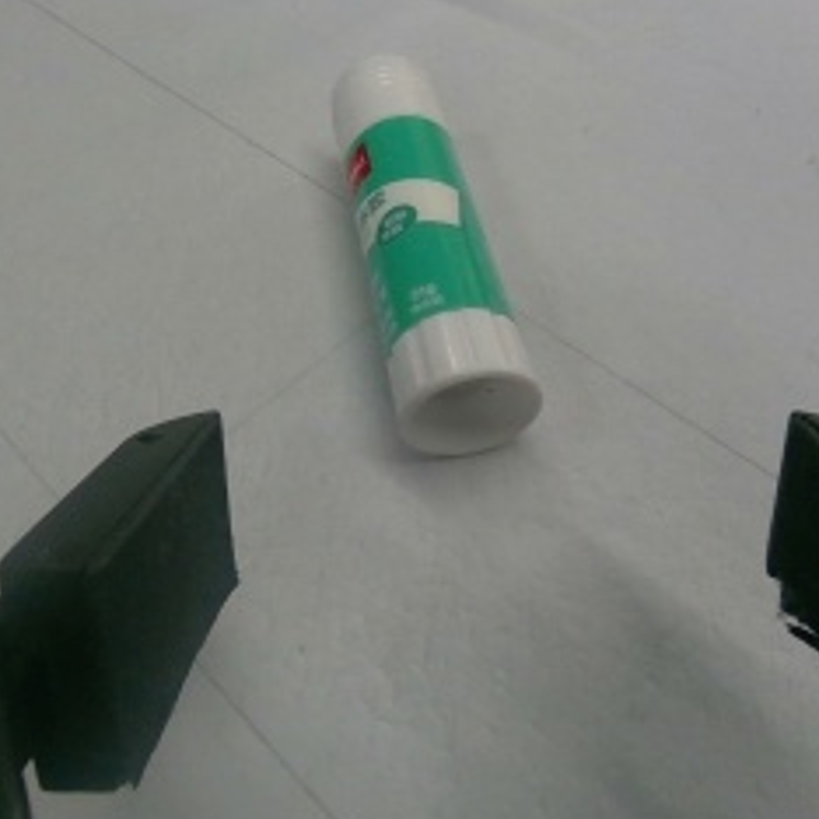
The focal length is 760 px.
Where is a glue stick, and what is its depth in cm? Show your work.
Location: (428, 260)
Edge pixels: (368, 277), (483, 236)
Apparent size = sqrt((483 - 368)^2 + (277 - 236)^2) = 122 px
True size: about 2.4 cm
Depth = focal length * true size / apparent size = 760 * 2.4 / 122 = 15.0 cm
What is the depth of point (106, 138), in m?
0.206
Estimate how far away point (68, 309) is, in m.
0.172
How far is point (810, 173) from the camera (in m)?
0.186
